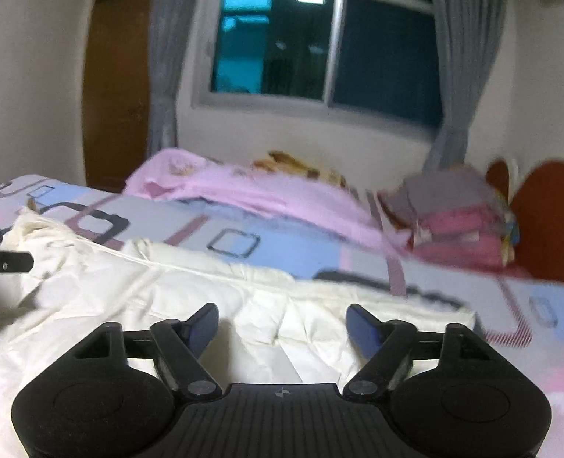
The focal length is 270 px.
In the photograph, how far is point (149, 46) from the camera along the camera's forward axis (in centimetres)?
136.7

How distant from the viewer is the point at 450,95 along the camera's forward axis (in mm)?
1270

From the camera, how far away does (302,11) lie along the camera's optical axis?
1348 millimetres

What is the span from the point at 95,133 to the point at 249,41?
1452mm

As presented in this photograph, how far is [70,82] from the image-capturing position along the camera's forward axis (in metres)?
1.63

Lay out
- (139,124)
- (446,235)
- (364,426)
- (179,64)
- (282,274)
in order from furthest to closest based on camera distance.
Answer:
(139,124) → (179,64) → (446,235) → (282,274) → (364,426)

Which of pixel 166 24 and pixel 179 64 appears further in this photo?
pixel 179 64

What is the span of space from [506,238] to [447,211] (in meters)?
0.34

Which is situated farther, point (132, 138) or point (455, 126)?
point (132, 138)

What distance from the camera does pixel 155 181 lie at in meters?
0.62

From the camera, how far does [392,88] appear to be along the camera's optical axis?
1.45 m

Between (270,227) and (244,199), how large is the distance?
0.503ft

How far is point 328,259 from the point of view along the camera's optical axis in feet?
1.30

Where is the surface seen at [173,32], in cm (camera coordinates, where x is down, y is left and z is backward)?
(-126.6, 68.5, -133.0)

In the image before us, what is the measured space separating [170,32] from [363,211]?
164.0 centimetres

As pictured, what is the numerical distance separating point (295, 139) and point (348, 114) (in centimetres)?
36.8

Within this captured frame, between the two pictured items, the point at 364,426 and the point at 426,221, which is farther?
the point at 426,221

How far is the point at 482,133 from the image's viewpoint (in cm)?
134.5

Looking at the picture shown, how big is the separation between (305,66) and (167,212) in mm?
1473

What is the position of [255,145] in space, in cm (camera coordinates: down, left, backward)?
(-53.9, 16.9, -170.6)

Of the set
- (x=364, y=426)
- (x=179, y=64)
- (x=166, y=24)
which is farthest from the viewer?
(x=179, y=64)

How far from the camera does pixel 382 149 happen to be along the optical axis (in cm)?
157.9

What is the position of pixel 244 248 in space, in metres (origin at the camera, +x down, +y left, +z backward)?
(0.029, 0.055, -0.401)
